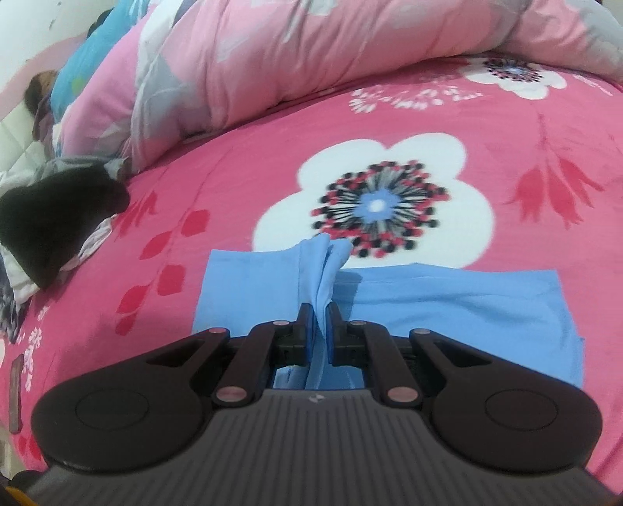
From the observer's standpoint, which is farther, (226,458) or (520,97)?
(520,97)

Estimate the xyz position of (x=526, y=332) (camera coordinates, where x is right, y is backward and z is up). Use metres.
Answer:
(0.153, -0.157, -0.066)

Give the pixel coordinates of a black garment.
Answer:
(51, 218)

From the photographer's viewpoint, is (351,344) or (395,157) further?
(395,157)

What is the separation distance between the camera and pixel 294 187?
34.2 cm

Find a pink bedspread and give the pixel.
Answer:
[241,183]

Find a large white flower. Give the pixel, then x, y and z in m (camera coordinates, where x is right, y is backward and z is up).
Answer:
(374,202), at (0.064, -0.290, 0.038)

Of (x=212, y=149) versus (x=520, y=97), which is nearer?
(x=520, y=97)

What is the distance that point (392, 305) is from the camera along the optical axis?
213mm

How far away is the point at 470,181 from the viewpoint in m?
0.27

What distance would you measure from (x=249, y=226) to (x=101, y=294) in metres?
0.26

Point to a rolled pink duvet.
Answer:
(312,66)

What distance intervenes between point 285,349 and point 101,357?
33.3cm

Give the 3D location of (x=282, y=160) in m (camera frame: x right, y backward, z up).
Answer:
(-0.039, -0.382, 0.107)

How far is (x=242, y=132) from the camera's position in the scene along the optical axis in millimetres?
467

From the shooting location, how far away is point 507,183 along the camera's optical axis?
0.25 m

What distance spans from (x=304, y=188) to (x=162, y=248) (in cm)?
21.0

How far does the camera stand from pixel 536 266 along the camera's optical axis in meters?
0.20

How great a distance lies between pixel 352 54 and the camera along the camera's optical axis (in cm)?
37.9

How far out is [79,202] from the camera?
16.36 inches
